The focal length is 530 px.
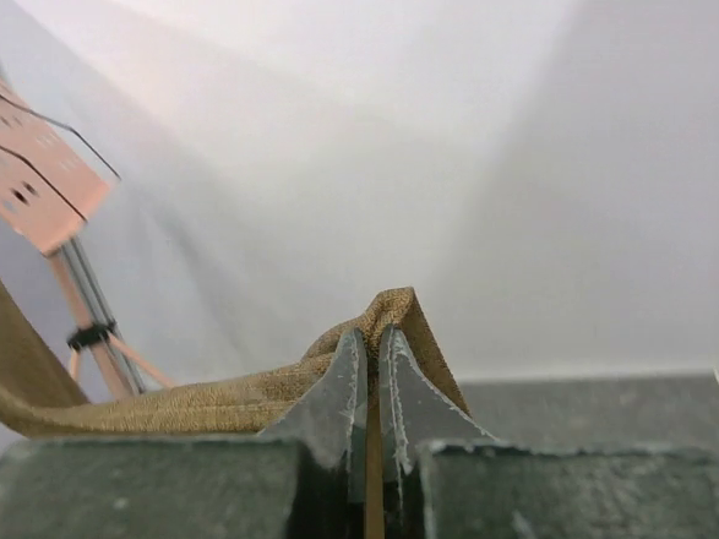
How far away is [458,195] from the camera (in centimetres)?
85.1

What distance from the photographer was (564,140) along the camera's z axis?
77.5cm

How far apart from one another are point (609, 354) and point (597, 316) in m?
0.077

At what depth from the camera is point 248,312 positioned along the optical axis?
1056mm

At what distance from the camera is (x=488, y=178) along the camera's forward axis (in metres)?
0.827

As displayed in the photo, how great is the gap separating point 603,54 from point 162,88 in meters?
0.697

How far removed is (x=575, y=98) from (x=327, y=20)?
0.383 m

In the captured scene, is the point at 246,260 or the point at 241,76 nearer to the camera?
the point at 241,76

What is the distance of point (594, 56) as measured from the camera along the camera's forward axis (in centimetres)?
72.4

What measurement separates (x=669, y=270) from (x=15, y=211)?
34.51 inches

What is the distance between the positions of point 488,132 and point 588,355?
417 millimetres

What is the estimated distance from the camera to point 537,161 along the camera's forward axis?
0.797 m

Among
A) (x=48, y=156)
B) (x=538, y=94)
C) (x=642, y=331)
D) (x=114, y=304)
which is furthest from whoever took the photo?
(x=114, y=304)

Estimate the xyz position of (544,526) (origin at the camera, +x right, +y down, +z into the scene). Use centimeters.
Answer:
(1.1, 1.5, 3.0)

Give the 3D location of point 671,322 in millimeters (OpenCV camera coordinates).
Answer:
(506, 86, 830)

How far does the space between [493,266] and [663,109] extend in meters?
0.335

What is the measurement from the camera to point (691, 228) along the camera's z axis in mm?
768

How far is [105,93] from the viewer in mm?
946

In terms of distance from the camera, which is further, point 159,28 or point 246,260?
point 246,260

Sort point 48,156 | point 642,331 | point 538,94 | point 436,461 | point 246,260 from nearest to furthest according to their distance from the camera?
point 436,461, point 48,156, point 538,94, point 642,331, point 246,260

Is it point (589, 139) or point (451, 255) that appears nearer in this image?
point (589, 139)

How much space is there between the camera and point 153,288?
3.612 ft

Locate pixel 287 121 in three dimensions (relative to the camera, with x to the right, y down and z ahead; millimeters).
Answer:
(-117, -242, 880)
